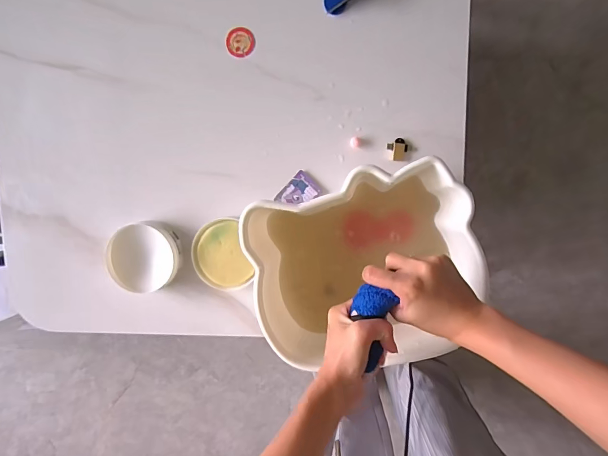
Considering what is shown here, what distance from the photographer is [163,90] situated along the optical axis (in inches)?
20.95

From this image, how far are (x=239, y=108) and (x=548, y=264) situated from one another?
848mm

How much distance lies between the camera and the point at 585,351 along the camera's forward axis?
0.888 m

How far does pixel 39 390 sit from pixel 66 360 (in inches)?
5.56

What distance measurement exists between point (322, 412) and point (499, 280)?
0.792 metres

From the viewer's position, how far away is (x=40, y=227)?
562mm

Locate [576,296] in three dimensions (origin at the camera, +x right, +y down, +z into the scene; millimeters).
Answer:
(688, 173, 897)

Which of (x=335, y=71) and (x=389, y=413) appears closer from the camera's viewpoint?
(x=335, y=71)

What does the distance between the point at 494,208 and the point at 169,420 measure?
3.583 ft

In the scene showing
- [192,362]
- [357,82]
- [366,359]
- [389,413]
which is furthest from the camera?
[192,362]

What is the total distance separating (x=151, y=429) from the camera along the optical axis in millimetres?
1082

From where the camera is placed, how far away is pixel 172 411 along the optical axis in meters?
1.069

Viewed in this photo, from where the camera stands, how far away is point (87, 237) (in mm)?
567

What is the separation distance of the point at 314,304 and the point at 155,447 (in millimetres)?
923

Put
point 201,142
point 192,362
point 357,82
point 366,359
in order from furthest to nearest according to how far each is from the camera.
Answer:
point 192,362 > point 201,142 > point 357,82 > point 366,359

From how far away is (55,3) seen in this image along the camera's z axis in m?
0.535

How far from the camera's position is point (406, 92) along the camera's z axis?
19.43 inches

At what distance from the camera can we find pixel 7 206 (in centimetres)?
56.4

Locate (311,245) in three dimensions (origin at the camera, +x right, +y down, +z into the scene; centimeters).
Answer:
(1.1, 2.4, 49.2)

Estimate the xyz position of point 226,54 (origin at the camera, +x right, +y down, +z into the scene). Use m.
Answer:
(-0.109, -0.243, 0.506)

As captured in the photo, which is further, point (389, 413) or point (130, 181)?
point (389, 413)

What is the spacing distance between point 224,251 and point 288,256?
3.70 inches

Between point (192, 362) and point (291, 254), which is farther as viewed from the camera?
point (192, 362)
